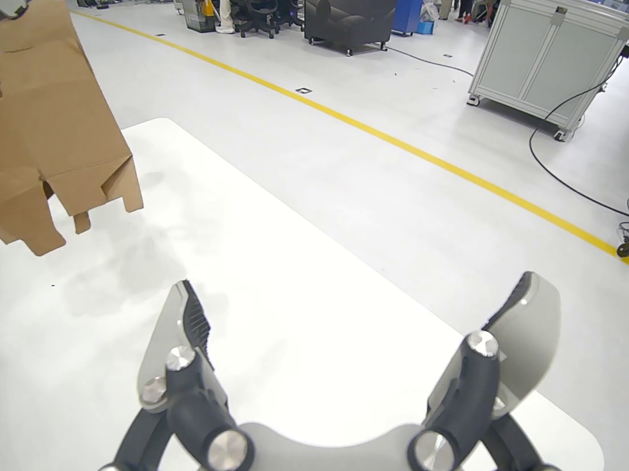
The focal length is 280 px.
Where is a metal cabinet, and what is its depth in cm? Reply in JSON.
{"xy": [543, 57], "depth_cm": 206.8}
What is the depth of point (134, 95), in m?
1.697
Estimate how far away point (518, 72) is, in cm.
221.4
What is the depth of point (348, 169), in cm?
161.4
